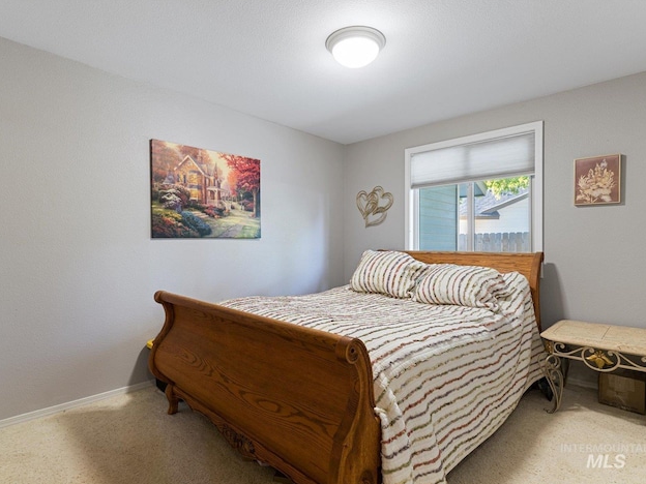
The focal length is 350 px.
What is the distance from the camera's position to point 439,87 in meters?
2.71

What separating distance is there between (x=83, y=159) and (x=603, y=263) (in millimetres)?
3755

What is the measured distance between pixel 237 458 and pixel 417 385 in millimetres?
1012

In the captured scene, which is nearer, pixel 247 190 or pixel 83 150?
pixel 83 150

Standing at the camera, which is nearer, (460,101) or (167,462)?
(167,462)

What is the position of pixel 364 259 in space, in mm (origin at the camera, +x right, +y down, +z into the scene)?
(400, 164, 3382)

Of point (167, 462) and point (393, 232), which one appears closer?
point (167, 462)

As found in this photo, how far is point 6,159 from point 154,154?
0.86 meters

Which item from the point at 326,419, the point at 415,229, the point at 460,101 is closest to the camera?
the point at 326,419

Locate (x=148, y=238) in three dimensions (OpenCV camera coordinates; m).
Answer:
(-1.32, -0.03, 2.70)

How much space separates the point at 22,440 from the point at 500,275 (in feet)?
10.3

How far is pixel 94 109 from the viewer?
2.46 meters

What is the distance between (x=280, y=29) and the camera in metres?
2.00

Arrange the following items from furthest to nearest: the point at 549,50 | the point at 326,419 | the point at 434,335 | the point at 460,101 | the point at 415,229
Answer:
the point at 415,229 > the point at 460,101 > the point at 549,50 > the point at 434,335 > the point at 326,419

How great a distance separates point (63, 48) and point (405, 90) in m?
2.32

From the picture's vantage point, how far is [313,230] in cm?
394

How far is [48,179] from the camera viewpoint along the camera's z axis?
2273 mm

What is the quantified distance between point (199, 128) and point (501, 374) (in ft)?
9.30

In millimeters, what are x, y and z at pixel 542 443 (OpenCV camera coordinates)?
(1187, 1087, 1903)

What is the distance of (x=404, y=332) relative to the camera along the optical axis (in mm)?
1653

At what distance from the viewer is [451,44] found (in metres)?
2.13

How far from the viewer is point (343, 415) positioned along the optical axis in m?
1.14

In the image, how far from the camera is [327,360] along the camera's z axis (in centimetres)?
123
